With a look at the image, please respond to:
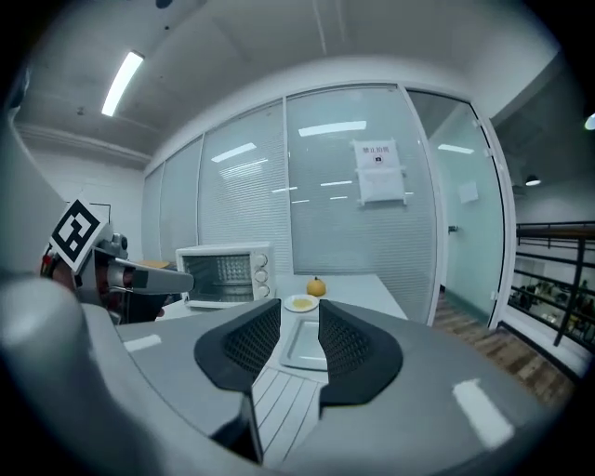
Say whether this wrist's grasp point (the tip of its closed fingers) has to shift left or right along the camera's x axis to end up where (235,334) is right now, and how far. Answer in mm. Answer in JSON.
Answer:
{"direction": "left", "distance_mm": 26}

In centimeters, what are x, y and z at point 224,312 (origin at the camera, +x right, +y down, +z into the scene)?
(-4.7, 5.0, 7.6)

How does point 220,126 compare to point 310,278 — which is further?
point 220,126

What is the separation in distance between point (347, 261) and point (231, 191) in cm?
114.0

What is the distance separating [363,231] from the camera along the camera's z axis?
89.6 centimetres

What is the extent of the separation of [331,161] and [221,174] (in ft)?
3.385

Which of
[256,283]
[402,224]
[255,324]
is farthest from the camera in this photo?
[402,224]

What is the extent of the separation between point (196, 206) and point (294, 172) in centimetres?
112.3

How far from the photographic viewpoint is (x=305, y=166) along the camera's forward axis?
3.252ft

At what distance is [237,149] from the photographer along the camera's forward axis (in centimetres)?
116.7

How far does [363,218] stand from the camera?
89.4 cm

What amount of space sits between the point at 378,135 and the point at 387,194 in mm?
466

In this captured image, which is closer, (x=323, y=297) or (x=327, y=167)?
(x=323, y=297)

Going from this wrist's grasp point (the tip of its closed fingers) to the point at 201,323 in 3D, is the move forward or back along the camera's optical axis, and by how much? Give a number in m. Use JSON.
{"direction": "back", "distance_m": 0.047}

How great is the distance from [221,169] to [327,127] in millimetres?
1045

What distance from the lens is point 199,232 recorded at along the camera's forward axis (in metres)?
1.316

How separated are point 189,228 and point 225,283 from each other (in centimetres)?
110.6

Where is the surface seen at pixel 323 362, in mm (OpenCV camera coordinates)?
(58, 306, 263)

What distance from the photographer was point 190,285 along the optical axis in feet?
0.487

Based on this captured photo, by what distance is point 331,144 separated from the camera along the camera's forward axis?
0.931 m

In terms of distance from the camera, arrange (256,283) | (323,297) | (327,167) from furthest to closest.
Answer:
1. (327,167)
2. (323,297)
3. (256,283)

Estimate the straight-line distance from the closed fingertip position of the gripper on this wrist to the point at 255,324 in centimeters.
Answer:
3.6

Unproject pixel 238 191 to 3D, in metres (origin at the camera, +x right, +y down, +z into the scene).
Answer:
(-0.533, -0.371, 1.158)

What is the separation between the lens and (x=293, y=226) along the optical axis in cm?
102.7

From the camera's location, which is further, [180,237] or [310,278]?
[180,237]

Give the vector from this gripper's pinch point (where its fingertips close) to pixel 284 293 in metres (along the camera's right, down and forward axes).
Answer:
(-0.070, 0.256, 0.588)

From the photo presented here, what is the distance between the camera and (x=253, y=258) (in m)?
0.522
